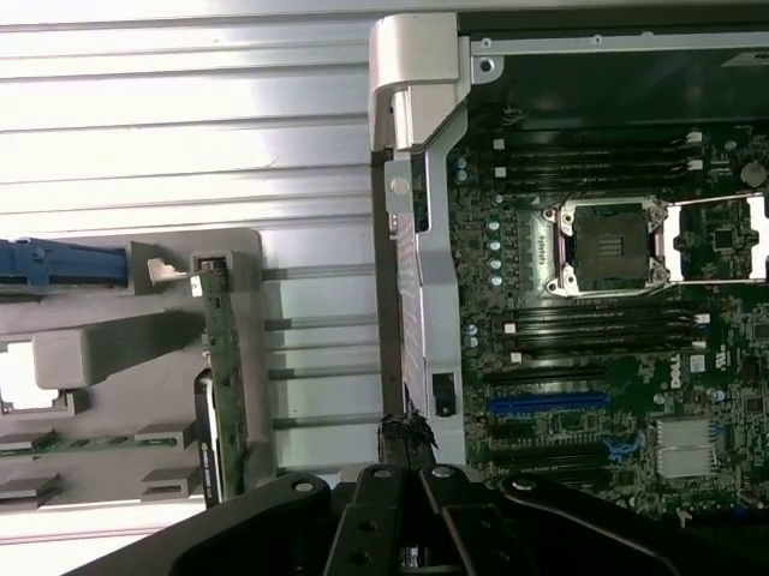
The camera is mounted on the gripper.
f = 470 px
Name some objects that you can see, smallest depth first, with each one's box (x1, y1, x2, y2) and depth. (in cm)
1. gray plastic block: [32, 311, 204, 390]; 22.7 cm
2. blue plastic part: [0, 239, 129, 289]; 23.6 cm
3. gray plastic block: [0, 474, 60, 512]; 34.4 cm
4. gray plastic block: [141, 467, 201, 502]; 34.7 cm
5. gray plastic block: [135, 422, 196, 450]; 34.7 cm
6. blue plastic part: [488, 392, 609, 414]; 35.3 cm
7. open computer chassis: [370, 5, 769, 526]; 35.8 cm
8. green computer motherboard: [448, 120, 769, 523]; 36.3 cm

